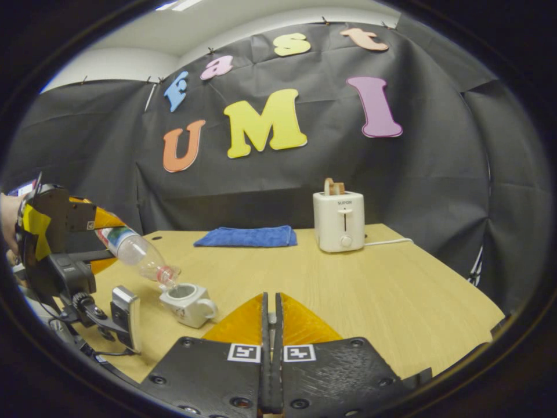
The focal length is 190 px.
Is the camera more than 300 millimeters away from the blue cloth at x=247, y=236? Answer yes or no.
Yes
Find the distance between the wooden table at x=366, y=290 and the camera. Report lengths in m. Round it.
I'd estimate 0.26 meters.
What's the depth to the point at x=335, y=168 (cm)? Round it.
Estimated at 62 centimeters.
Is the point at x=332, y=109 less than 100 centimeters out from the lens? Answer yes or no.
Yes
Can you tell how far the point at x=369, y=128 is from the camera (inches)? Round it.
Roughly 21 inches from the viewpoint.
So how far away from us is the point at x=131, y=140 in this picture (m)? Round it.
The point at x=131, y=140 sits about 0.93 meters away.
